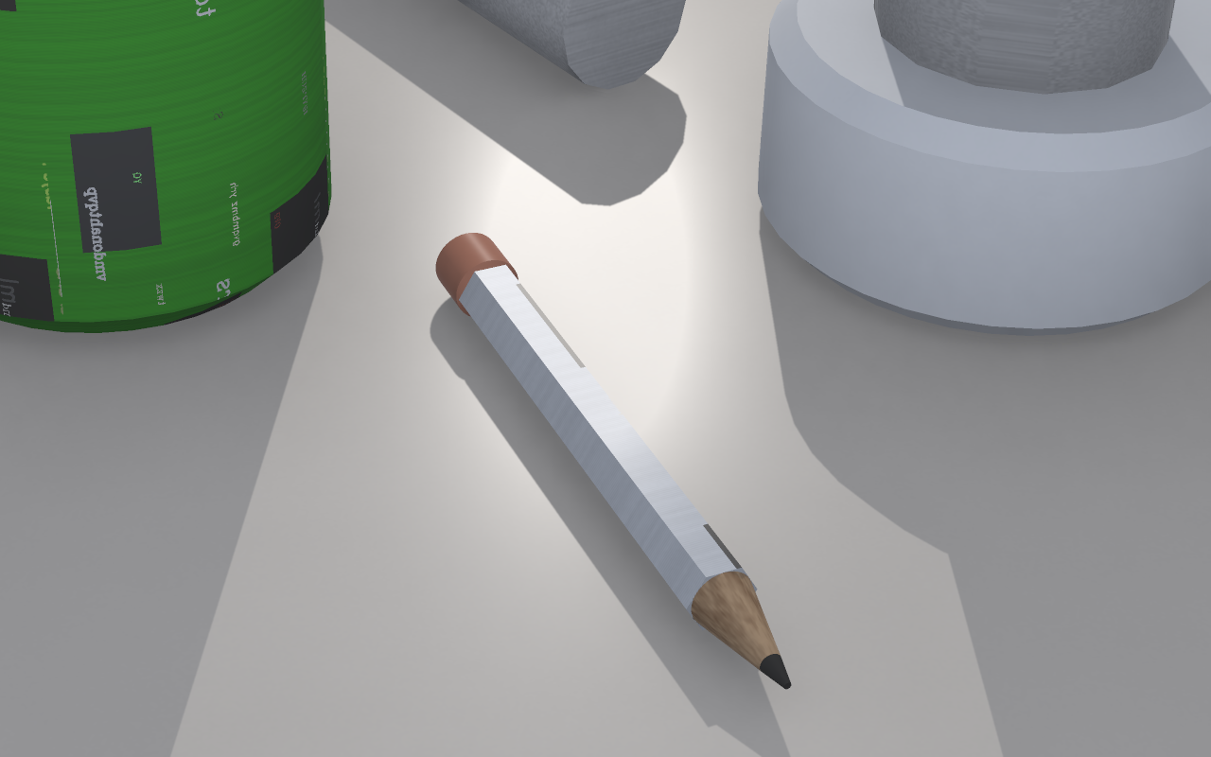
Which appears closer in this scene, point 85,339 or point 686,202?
point 85,339

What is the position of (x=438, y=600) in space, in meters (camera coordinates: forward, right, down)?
(0.309, -0.022, 0.029)

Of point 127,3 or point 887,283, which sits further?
point 887,283

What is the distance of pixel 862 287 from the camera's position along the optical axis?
36.4 cm

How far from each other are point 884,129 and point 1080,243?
0.109ft

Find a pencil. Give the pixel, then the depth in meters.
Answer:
(610,451), 0.321 meters

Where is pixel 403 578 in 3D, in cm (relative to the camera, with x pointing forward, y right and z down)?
(31.3, -2.6, 2.6)

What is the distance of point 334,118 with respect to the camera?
412mm

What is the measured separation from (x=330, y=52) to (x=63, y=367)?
4.13 inches

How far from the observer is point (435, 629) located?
1.000 ft

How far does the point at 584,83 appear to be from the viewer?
419 millimetres

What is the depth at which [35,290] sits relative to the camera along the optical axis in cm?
34.6

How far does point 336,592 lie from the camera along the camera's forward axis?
0.310 metres

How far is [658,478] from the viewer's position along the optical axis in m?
0.316

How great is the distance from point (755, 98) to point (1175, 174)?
3.74 inches

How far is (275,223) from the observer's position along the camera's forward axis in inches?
14.03

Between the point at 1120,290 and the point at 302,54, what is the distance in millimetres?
126

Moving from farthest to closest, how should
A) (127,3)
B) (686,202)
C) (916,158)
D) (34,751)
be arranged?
1. (686,202)
2. (916,158)
3. (127,3)
4. (34,751)
